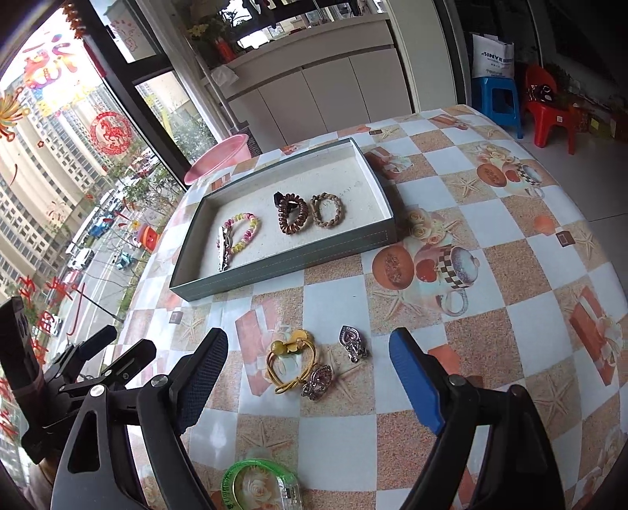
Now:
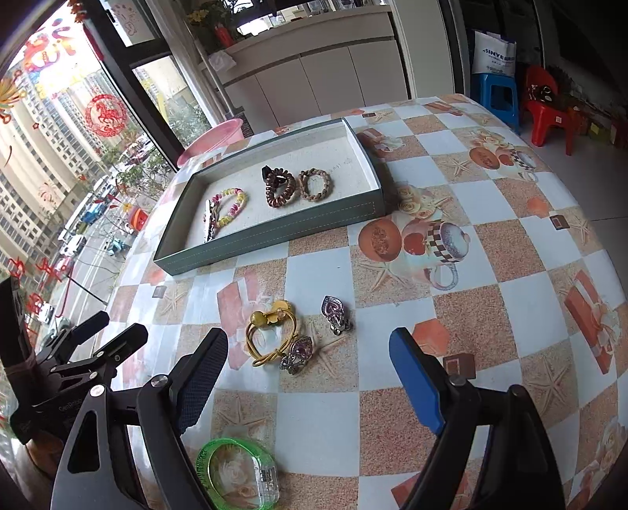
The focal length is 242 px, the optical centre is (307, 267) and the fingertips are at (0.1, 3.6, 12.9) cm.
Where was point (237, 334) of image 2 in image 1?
[258, 362]
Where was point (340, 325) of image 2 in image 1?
[358, 354]
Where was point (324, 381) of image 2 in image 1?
[343, 406]
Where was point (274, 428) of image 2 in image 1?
[297, 449]
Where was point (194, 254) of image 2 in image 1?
[211, 282]
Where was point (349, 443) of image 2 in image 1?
[367, 461]
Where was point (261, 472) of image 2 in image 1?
[285, 490]
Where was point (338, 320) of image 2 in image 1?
[355, 349]
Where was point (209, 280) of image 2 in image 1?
[226, 307]
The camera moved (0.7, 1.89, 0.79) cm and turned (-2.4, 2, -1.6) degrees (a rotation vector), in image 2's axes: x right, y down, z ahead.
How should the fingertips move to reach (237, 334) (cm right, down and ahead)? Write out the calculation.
Match in image 1: (258, 362)
Lens distortion: too large to triangulate
Depth ≈ 21.4 cm
Right of the camera ≈ -6.6 cm
Down from the camera ≈ 6.3 cm
Offset = (right, down, depth) - fingertips = (-6.6, 6.3, 21.4) - (0.1, 3.6, 12.9) = (-6.7, 2.7, 8.5) cm
Between the fingers? no
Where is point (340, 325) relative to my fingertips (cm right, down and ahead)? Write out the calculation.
Match in image 1: (358, 354)
Lens distortion: too large to triangulate
Depth ≈ 18.1 cm
Right of the camera ≈ 2.6 cm
Down from the camera ≈ 4.5 cm
Offset = (right, down, depth) - fingertips = (2.6, 4.5, 18.1) - (0.1, 3.6, 12.9) = (2.5, 0.9, 5.2) cm
Between the fingers? no
